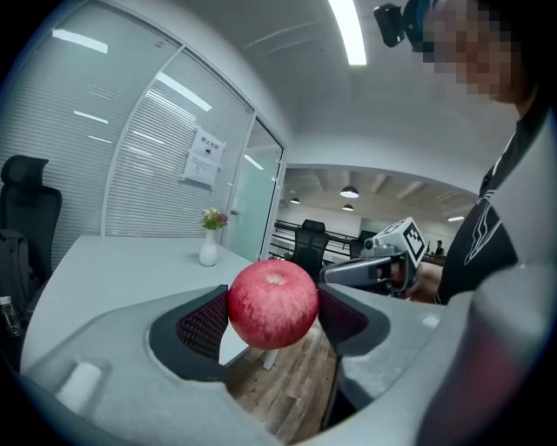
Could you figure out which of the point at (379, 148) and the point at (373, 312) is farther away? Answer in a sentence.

Comparing how far the point at (379, 148) and the point at (373, 312) are from the camera, the farther is the point at (379, 148).

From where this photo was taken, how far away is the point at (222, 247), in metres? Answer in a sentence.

The depth at the point at (222, 247) is 1.016 m.

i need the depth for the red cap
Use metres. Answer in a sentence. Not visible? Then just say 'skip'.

skip

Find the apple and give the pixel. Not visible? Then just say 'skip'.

(273, 303)

